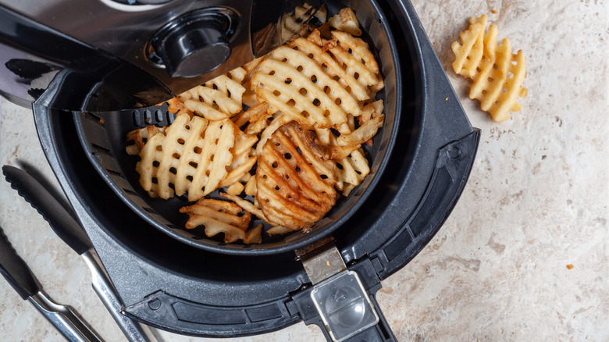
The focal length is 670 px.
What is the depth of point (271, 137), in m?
0.365
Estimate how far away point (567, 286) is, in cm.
43.1
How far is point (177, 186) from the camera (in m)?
0.361
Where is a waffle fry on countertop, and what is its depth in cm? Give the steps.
Location: (490, 69)
Edges: (469, 19), (509, 117)
Span in the image = √((509 - 469)² + (117 - 19)²) = 106 px
True span ≈ 6.3 cm
Distance from the camera = focal length · true span / span in the image = 670 · 6.3 / 106 = 39.8 cm
